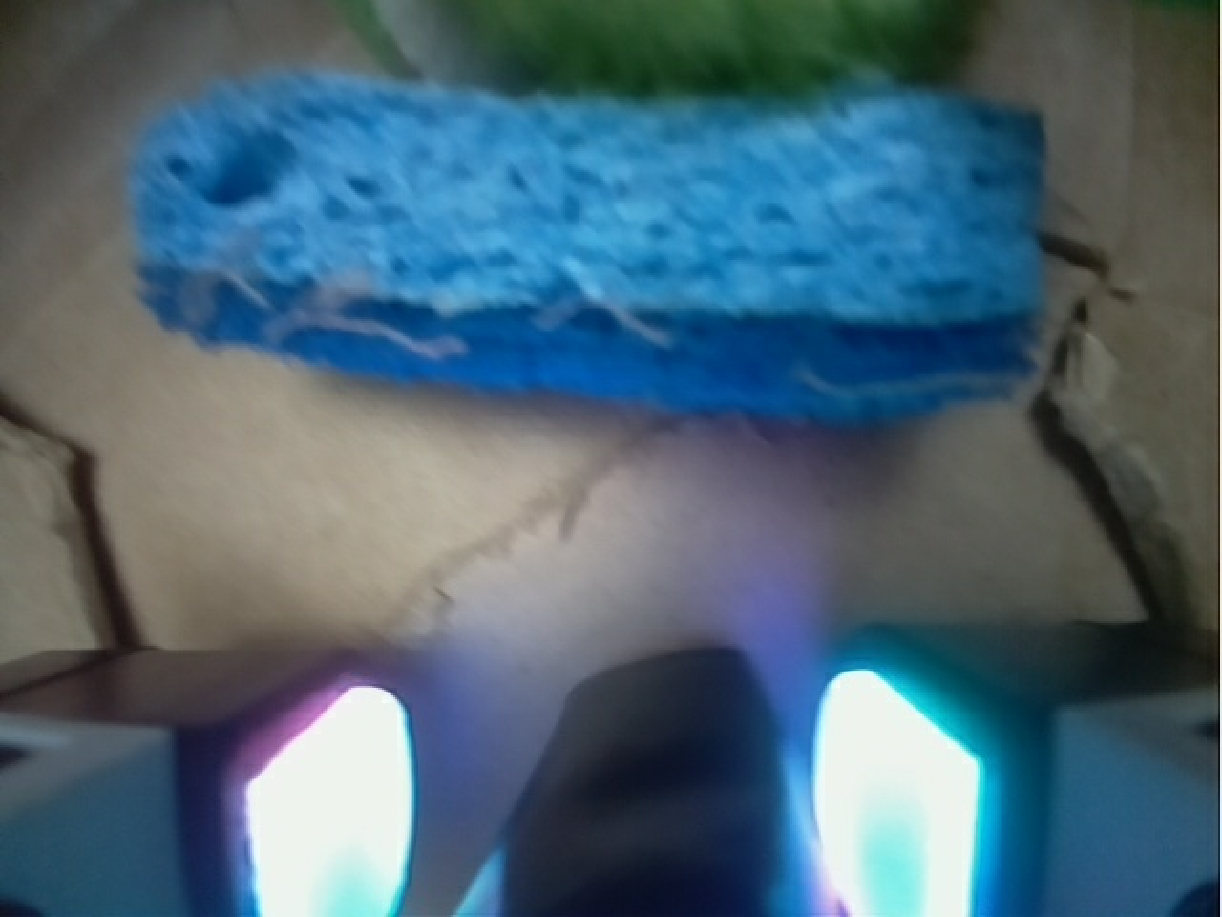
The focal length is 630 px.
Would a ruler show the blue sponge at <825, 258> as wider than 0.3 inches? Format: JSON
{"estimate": true}
